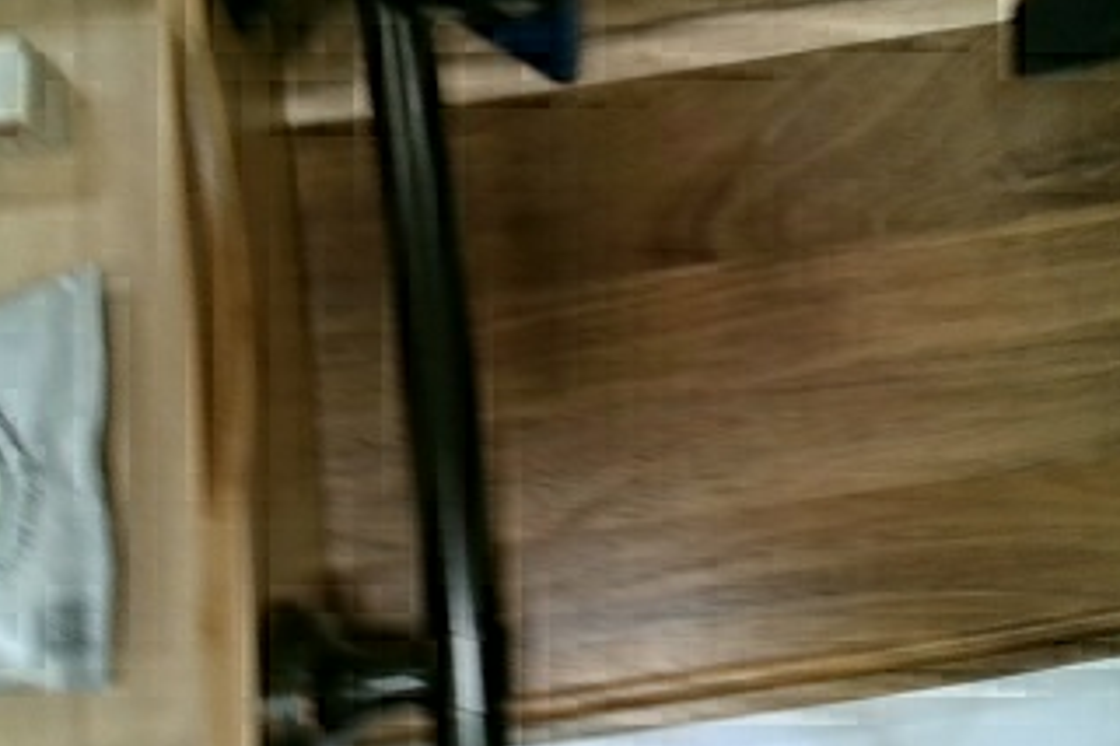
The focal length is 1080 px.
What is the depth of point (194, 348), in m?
0.271
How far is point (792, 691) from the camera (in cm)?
35.1
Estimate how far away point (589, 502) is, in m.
0.361
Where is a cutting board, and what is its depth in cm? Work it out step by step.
Location: (880, 439)
Endpoints: (815, 52), (912, 686)
Apparent size = √((912 - 815)² + (686 - 52)²) = 641 px
Real size ≈ 22.2 cm
Distance = focal length · real size / apparent size = 1080 · 22.2 / 641 = 37.4 cm
